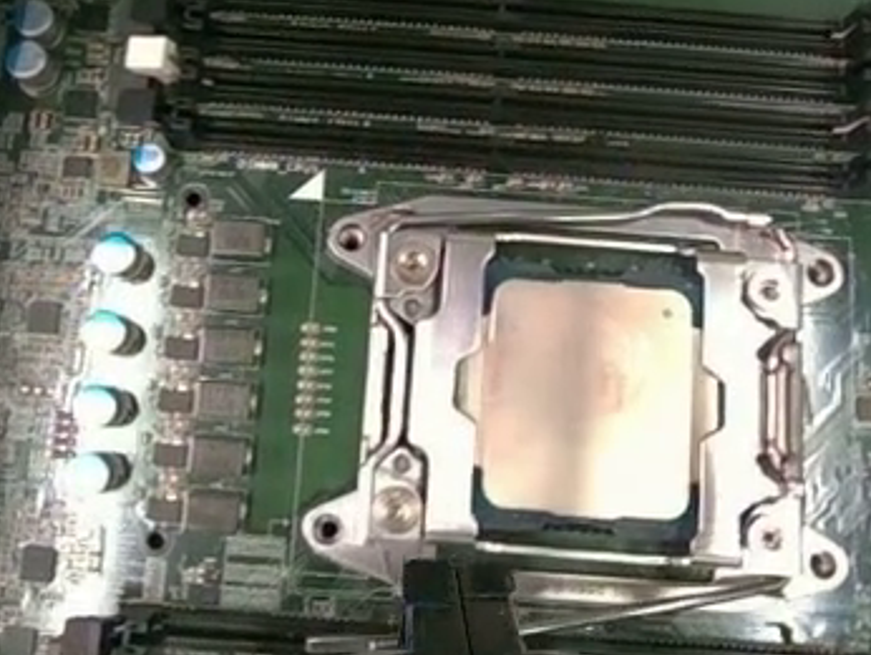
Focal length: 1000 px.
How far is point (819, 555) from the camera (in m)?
0.189
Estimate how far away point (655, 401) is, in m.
0.186
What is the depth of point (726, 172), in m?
0.200
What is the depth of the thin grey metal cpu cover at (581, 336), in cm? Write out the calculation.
True size ≈ 6.6 cm
Endpoints: (573, 560), (586, 212)
Apparent size = √((586 - 573)² + (560 - 212)²) = 348 px
Depth = focal length × true size / apparent size = 1000 × 6.6 / 348 = 19.0 cm
